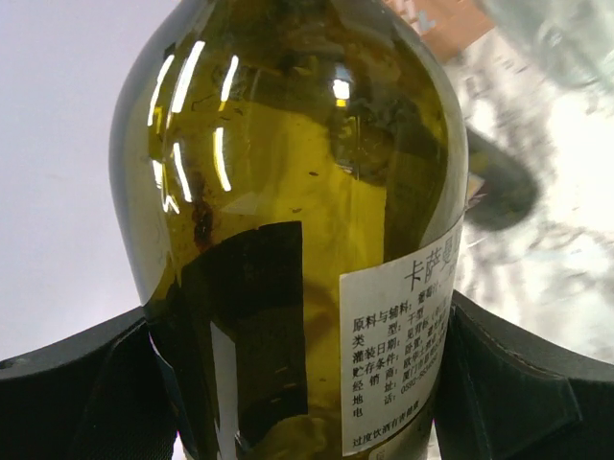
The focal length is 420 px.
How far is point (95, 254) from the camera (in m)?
0.588
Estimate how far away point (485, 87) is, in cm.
44.2
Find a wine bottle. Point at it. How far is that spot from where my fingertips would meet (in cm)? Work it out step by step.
Where the fingertips would meet: pixel (310, 287), depth ≈ 14.9 cm
Wine bottle: pixel (289, 160), depth ≈ 6.3 cm
Forward = object depth - fingertip depth = 6.3 - 14.9 = -8.6 cm
Right of the fingertips ≈ 0.1 cm
Down from the fingertips ≈ -3.0 cm
Distance = √(forward² + right² + down²) = √((-8.6)² + 0.1² + (-3.0)²) = 9.1 cm
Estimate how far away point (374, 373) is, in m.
0.073
